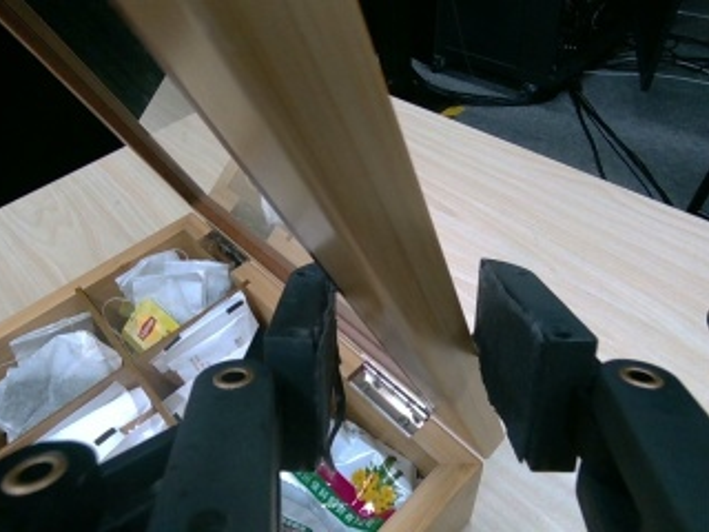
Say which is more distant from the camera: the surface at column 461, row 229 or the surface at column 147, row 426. surface at column 461, row 229
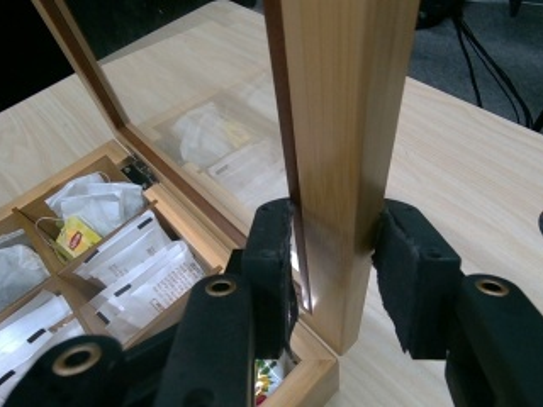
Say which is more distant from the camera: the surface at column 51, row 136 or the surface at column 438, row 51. surface at column 438, row 51
